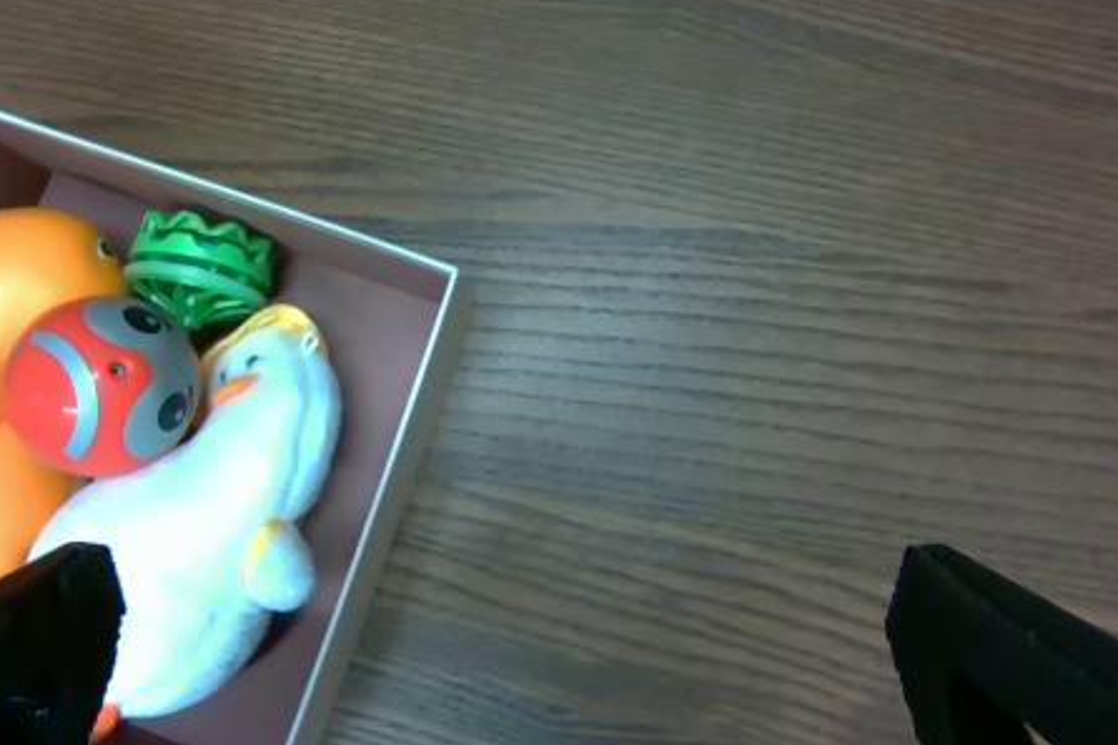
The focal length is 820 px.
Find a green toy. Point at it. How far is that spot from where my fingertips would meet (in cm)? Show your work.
Where the fingertips would meet: pixel (490, 591), depth ≈ 9.5 cm
Green toy: pixel (201, 272), depth ≈ 28.0 cm
Ahead = object depth - fingertip depth = 28.0 - 9.5 = 18.5 cm
Right of the fingertips ≈ -10.0 cm
Down from the fingertips ≈ -4.2 cm
Straight-line distance = √(ahead² + right² + down²) = √(18.5² + (-10.0)² + (-4.2)²) = 21.4 cm
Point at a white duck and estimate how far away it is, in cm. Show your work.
Pixel: (189, 520)
Edges: (143, 470), (291, 609)
Apparent size = √((291 - 143)² + (609 - 470)²) = 203 px
True size ≈ 6.3 cm
Distance from the camera = focal length × true size / apparent size = 820 × 6.3 / 203 = 25.4 cm
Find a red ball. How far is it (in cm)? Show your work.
Pixel: (101, 380)
Edges: (101, 297), (101, 475)
Apparent size = 475 - 297 = 178 px
True size ≈ 5.4 cm
Distance from the camera = focal length × true size / apparent size = 820 × 5.4 / 178 = 24.9 cm
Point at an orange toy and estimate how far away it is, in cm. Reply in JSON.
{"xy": [23, 259], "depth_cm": 27.0}
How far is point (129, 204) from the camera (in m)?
0.333
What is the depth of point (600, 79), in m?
0.341
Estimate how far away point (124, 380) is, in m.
0.239
